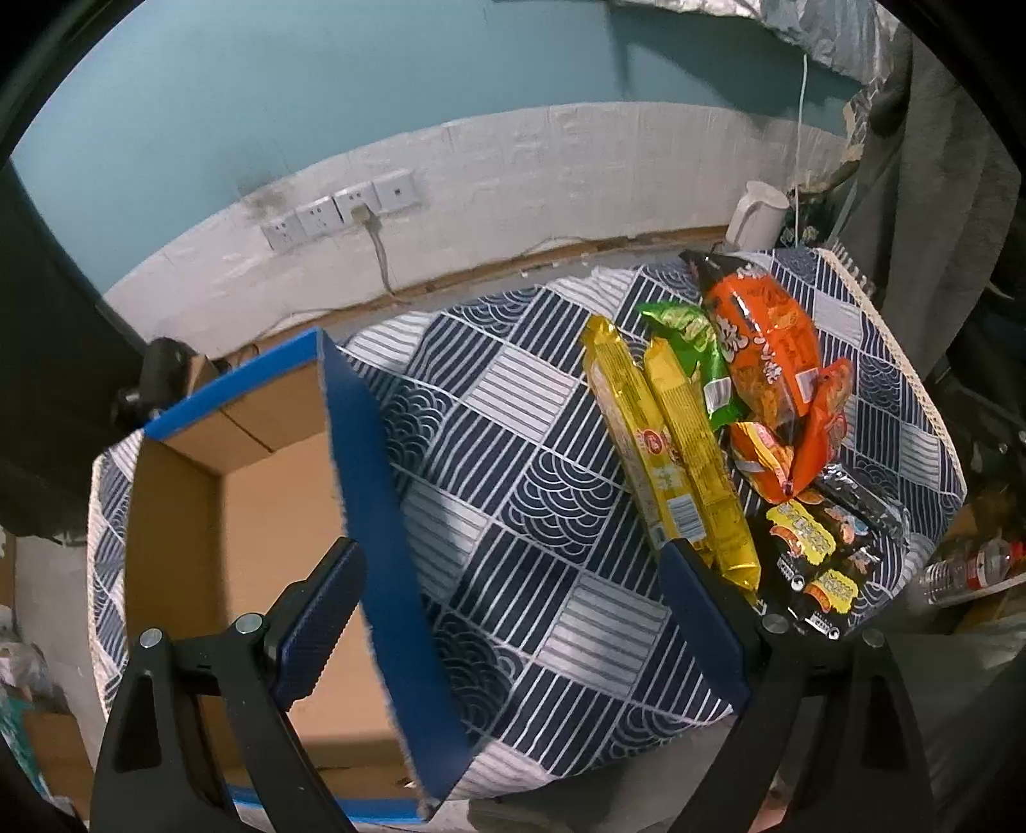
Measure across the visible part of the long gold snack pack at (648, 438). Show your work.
Real span: about 3.9 cm
Opposite edges: (618, 451), (668, 431)
Span in pixels = sqrt((668 - 618)^2 + (451 - 431)^2) = 54 px
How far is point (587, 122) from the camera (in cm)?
59.6
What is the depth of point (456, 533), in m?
0.27
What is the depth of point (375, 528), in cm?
21.8
